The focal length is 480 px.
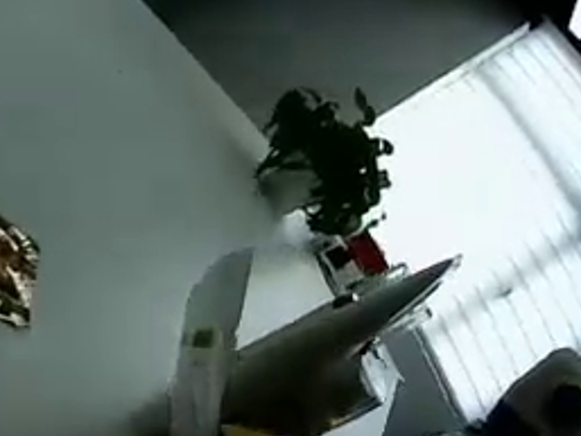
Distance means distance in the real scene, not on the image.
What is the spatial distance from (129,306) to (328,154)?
0.83 metres

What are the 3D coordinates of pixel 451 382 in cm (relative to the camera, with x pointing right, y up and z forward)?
(89.0, -86.6, 235.9)

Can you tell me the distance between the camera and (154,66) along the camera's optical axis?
31.59 inches

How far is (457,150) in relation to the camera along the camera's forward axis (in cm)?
258.0

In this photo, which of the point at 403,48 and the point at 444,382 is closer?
the point at 444,382

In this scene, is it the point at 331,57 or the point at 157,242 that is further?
the point at 331,57

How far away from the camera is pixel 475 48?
102.96 inches

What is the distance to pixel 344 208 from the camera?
113.2 cm

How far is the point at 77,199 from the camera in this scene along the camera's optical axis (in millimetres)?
305

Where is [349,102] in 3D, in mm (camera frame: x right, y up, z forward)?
(355, 661, 2712)

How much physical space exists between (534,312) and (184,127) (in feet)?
7.49

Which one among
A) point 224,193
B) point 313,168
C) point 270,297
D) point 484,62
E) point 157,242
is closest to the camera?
point 157,242

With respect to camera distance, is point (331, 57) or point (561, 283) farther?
point (331, 57)

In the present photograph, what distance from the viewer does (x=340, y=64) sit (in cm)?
275.6

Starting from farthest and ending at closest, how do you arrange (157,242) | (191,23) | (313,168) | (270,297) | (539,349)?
1. (191,23)
2. (539,349)
3. (313,168)
4. (270,297)
5. (157,242)

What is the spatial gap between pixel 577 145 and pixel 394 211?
1.20m

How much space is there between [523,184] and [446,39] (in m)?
0.96

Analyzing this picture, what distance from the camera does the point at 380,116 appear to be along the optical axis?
8.735 feet

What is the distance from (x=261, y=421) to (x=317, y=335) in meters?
0.06

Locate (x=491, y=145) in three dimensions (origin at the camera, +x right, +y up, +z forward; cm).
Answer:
(116.3, 39.8, 253.8)

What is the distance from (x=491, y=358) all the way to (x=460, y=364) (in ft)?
0.59

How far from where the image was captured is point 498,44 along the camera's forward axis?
101.98 inches

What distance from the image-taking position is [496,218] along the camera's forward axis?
246.5cm
